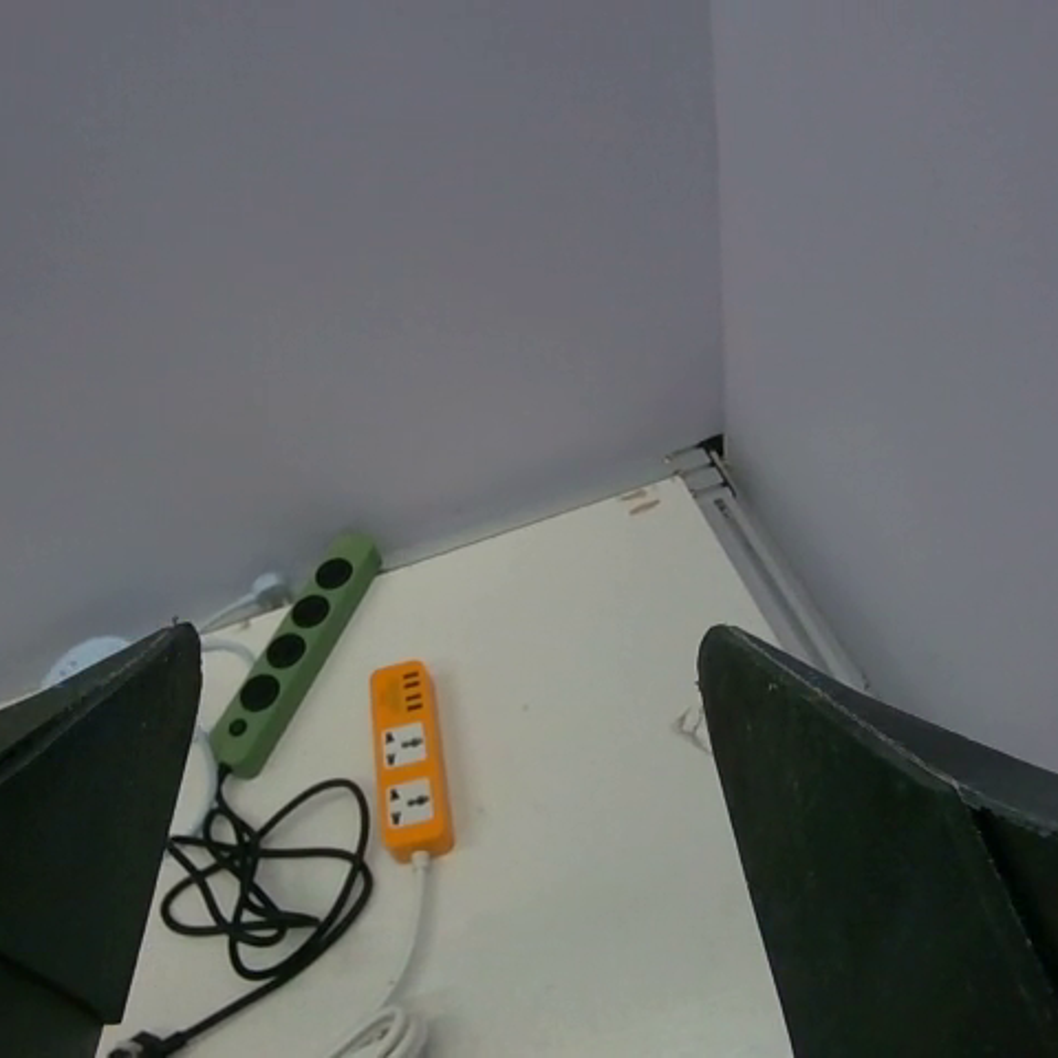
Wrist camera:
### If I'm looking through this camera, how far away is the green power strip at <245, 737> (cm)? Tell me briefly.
Measured from the camera, the green power strip at <245, 737> is 72.1 centimetres away.

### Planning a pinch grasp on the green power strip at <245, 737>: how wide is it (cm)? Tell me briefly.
The true width of the green power strip at <245, 737> is 5.0 centimetres.

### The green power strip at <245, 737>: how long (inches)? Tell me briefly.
End to end, the green power strip at <245, 737> spans about 9.6 inches.

